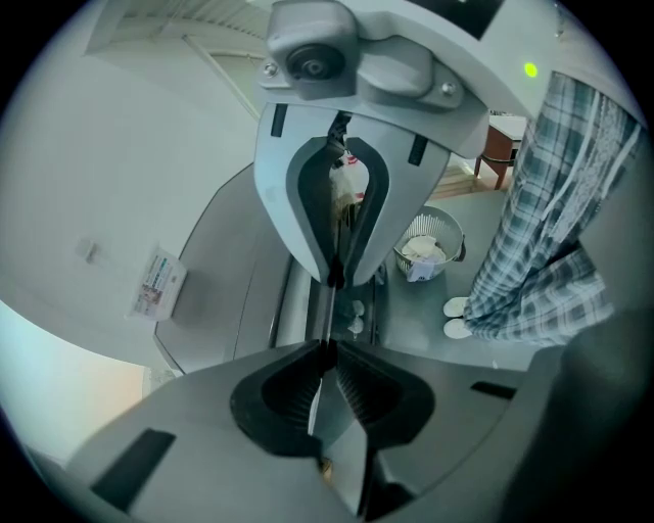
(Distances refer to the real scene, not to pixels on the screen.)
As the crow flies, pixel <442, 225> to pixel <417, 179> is 0.810 meters.
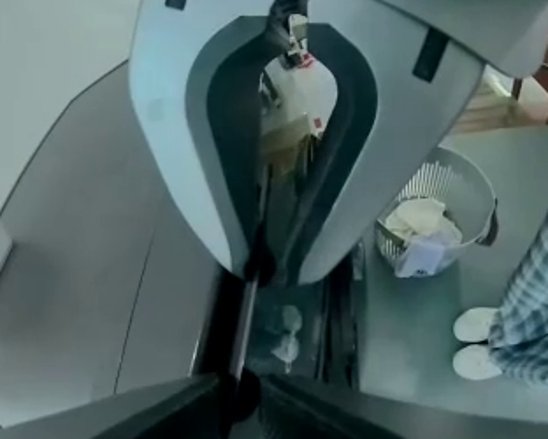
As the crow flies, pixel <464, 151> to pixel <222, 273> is 1.303 meters.
